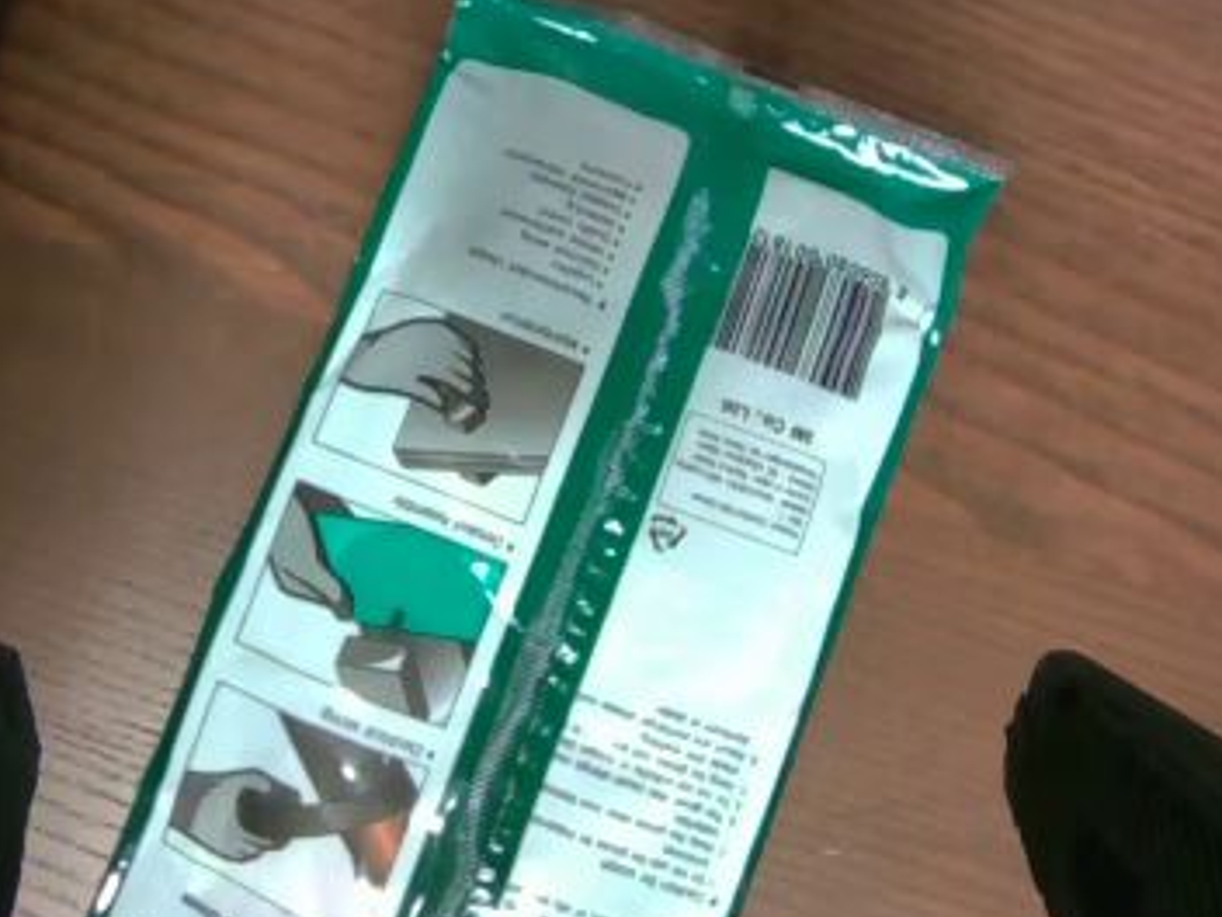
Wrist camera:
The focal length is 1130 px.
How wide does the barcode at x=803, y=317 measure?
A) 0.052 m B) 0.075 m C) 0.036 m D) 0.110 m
C

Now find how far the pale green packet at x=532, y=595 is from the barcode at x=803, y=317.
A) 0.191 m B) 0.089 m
B

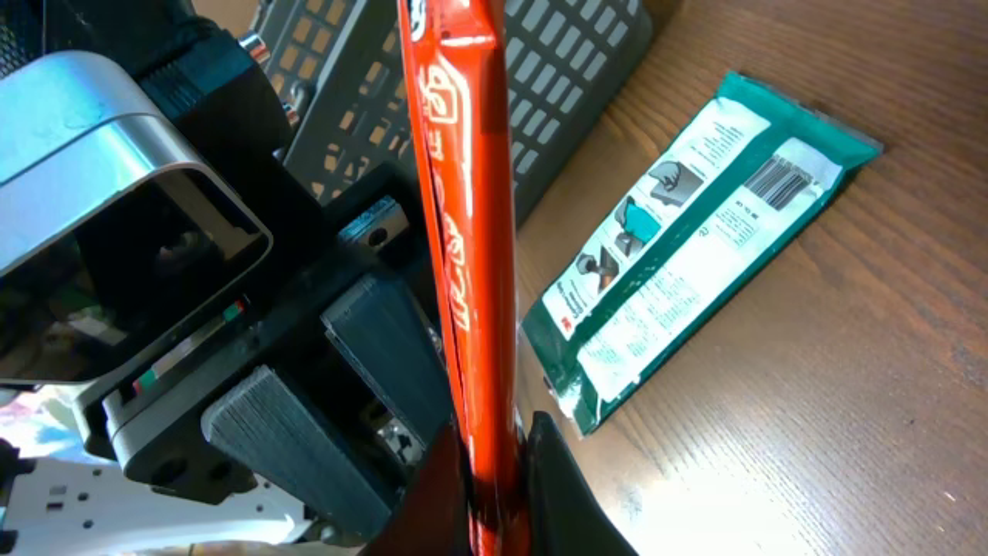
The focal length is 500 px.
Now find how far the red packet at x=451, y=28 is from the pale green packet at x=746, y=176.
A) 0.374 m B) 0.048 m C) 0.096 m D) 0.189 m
A

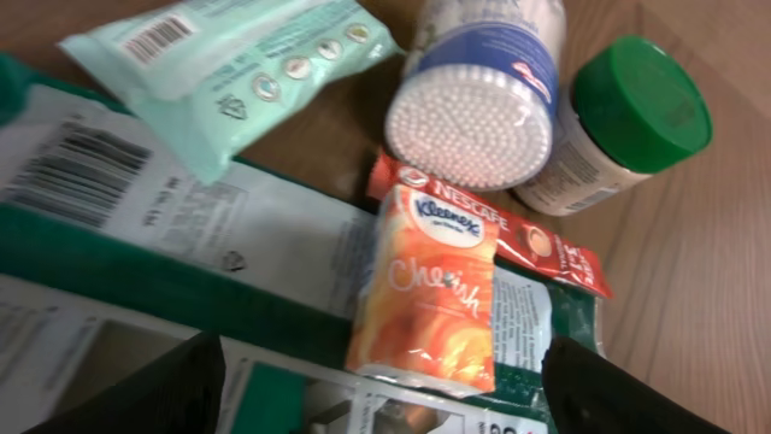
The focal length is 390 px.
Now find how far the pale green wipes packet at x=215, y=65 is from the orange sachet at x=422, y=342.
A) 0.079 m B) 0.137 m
B

